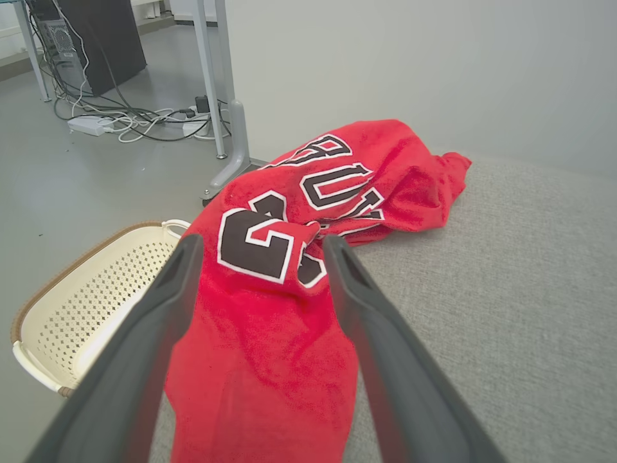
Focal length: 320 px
How far into the scene is point (539,216), counting from the camera? A rough figure will do. Use a full sentence. -> The distance from the camera to point (539,216) comes out to 27 centimeters.
depth of point (508,123)
A rough figure will do. Use a full sentence. -> Along the camera's viewing axis, point (508,123) is 58 centimeters out.
depth from camera for point (92,215)
A rough figure will do. Use a full sentence. -> The distance from the camera to point (92,215) comes out to 79 centimeters.
I want to know how far point (539,216) is from point (38,350). A rough figure will do. Use a full sentence. -> From point (539,216) to point (38,350) it is 62 centimeters.
What's the camera depth reading for point (38,350)? A rough figure will do. Use a full sentence. -> The camera sees point (38,350) at a depth of 41 centimeters.
Judge whether point (156,51) lies more than 400 centimeters away from the camera. (yes/no) -> no
How far is point (344,96) from where the picture was taken? A rough figure will do. Use a full sentence. -> The z-distance from the camera to point (344,96) is 66 centimeters.
distance camera point (245,63)
A rough figure will do. Use a full sentence. -> From where the picture was taken, point (245,63) is about 70 centimeters away.
